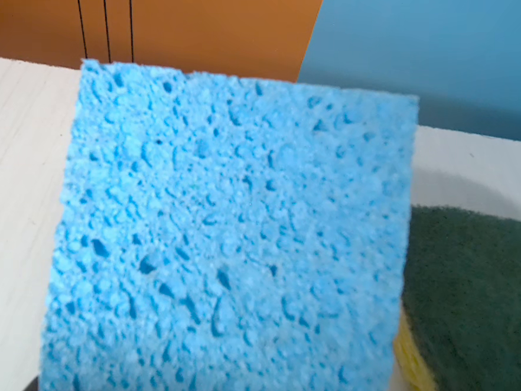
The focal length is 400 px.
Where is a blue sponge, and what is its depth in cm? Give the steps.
Location: (222, 322)
Endpoints: (49, 293), (395, 330)
Size in pixels = √((395 − 49)² + (330 − 293)²) = 348 px
Actual size ≈ 6.0 cm
Depth = focal length × actual size / size in pixels = 400 × 6.0 / 348 = 6.9 cm
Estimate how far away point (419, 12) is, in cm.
32.9
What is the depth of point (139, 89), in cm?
7.4
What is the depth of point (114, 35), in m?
0.493
